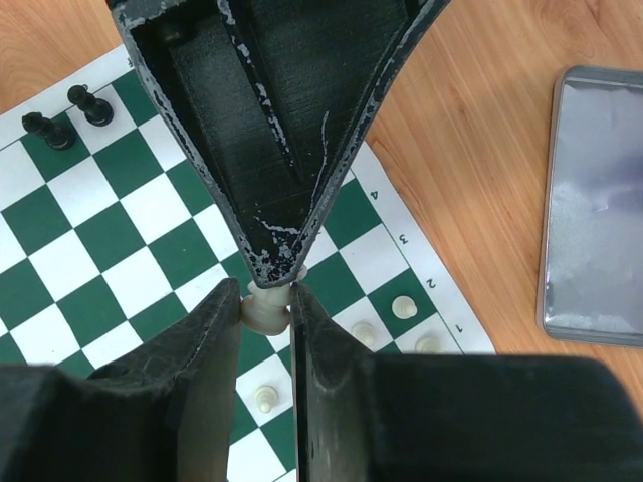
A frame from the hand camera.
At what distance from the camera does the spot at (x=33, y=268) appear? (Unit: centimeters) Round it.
28 centimeters
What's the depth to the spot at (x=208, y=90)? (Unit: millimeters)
103 millimeters
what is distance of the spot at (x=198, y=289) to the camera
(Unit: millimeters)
292 millimeters
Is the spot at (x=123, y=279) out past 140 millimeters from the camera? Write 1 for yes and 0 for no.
1
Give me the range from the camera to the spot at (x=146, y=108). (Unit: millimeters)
291 millimeters
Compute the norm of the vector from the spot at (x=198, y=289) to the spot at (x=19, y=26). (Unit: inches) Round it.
9 inches
